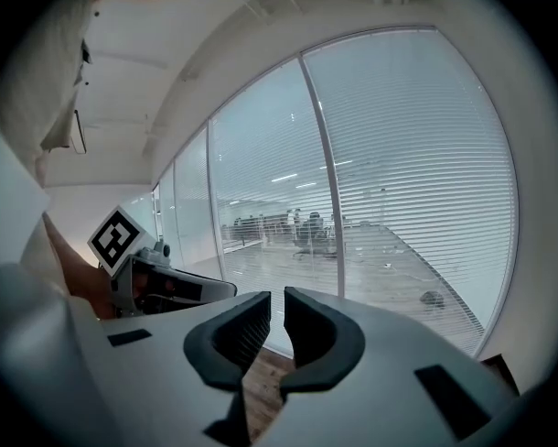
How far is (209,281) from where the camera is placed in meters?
0.14

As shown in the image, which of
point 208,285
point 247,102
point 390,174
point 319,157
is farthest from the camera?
point 247,102

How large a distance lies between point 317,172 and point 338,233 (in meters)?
0.34

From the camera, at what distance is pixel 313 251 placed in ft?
2.52

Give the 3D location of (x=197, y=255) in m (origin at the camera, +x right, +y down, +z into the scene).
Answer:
(-1.003, 0.392, 1.529)

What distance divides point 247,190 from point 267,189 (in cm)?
18.3

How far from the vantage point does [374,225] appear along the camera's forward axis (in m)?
0.59

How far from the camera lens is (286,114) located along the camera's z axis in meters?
0.76

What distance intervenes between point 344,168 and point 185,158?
1937mm

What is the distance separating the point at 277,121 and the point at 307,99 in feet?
0.79

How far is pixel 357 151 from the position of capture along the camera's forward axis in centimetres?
59.4

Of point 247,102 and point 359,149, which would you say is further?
point 247,102

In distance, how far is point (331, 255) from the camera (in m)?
0.71

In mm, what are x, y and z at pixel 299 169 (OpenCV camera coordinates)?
(120, -310, 761)

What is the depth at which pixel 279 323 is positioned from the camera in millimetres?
954

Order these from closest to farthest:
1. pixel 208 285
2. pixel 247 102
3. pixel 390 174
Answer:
pixel 208 285
pixel 390 174
pixel 247 102

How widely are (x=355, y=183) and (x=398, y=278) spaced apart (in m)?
0.53

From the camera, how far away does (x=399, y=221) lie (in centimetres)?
53.0

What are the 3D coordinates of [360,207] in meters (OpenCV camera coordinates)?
(0.404, -0.078, 0.620)

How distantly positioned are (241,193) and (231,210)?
0.559 feet

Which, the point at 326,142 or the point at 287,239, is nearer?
the point at 326,142

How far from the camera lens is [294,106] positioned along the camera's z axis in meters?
0.72
